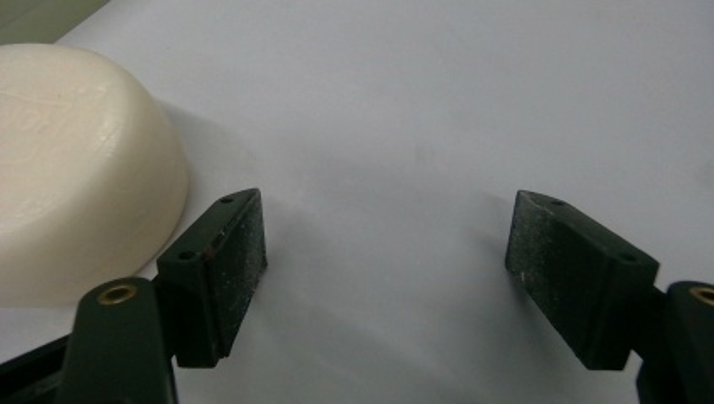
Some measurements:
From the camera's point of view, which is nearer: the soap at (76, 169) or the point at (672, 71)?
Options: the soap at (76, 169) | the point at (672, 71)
the soap at (76, 169)
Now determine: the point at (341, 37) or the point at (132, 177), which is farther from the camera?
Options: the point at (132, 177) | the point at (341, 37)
the point at (341, 37)
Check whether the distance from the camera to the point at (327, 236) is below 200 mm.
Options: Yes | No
Yes
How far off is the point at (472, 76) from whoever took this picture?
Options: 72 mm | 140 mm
140 mm
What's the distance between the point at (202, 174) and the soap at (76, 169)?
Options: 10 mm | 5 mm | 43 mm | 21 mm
43 mm
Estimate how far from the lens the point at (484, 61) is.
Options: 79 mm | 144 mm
144 mm
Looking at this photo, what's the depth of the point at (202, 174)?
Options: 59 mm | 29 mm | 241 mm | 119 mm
119 mm
